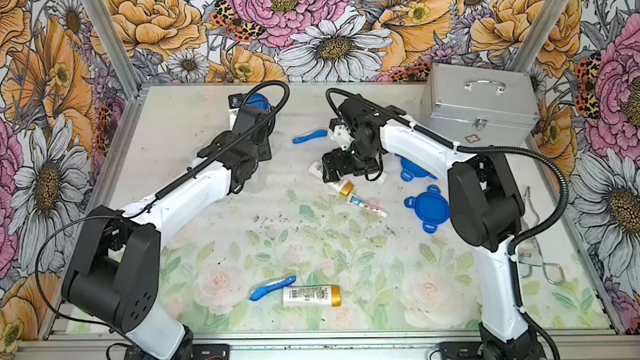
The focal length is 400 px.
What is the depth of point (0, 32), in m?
0.730
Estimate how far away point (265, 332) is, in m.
0.801
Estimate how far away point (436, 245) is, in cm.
91.2
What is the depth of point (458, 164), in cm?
57.7
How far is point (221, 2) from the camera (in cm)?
105.5
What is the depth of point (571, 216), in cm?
100.6
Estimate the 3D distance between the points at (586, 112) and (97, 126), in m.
1.248
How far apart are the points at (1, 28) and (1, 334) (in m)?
0.567
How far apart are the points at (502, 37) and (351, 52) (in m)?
0.440
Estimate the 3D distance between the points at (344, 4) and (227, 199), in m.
0.593
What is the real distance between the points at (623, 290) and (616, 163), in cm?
27.0
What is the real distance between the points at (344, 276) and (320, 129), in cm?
40.8
